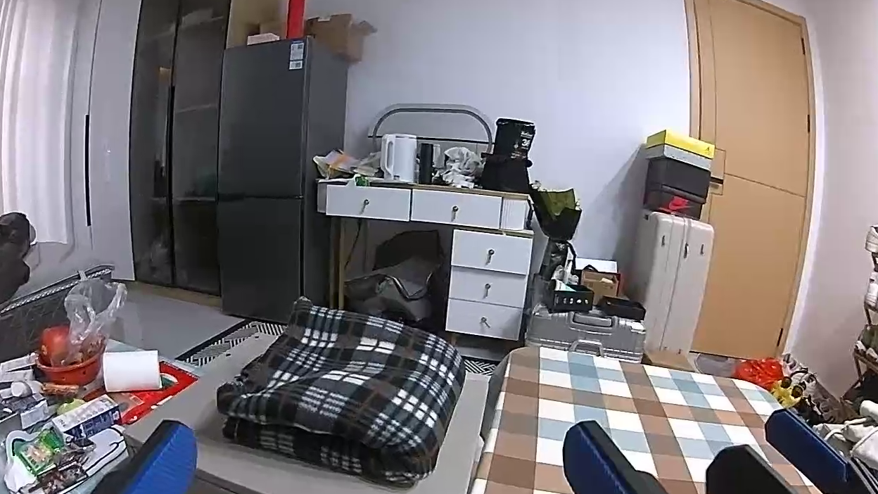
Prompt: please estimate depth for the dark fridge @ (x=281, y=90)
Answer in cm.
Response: roughly 163.7 cm

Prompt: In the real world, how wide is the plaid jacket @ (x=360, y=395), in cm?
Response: roughly 14.1 cm

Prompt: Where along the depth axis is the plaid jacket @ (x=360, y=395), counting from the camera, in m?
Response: roughly 0.248 m

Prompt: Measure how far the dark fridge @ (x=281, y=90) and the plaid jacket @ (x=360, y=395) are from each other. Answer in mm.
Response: roughly 1742 mm

